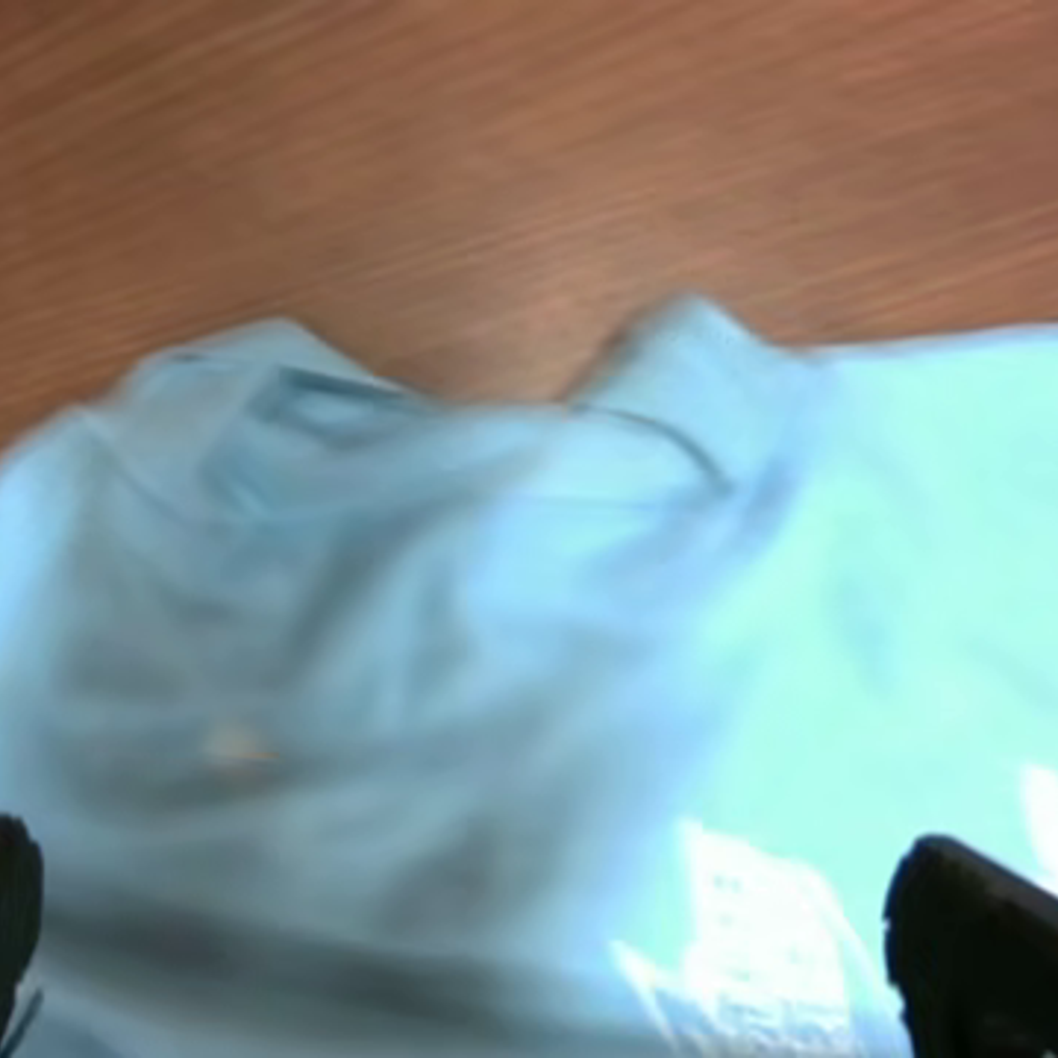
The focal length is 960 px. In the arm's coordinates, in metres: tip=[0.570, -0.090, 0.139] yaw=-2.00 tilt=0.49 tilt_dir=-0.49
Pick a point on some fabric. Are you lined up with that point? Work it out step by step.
Fabric: at (477, 706)
Going straight down, the gripper lands at: (448, 688)
Gap right in the picture ≈ 0.007 m
Gap up in the picture ≈ -0.004 m
Picture right, in the arm's axes = (cos(yaw), sin(yaw)) = (cos(-2.00), sin(-2.00)) = (-0.416, -0.909)
Picture up, in the arm's axes = (-sin(yaw), cos(yaw)) = (0.909, -0.416)
Move = gap right * picture right + gap up * picture up = 0.007 * (-0.416, -0.909) + (-0.004) * (0.909, -0.416) = (-0.007, -0.005) m
Goal = tip + move = (0.570, -0.090) + (-0.007, -0.005) = (0.563, -0.095) m
Length of the move = sqrt((-0.007)^2 + (-0.005)^2) = 0.009 m
Lined up (within 0.02 m)? 0.009 < 0.02, so yes
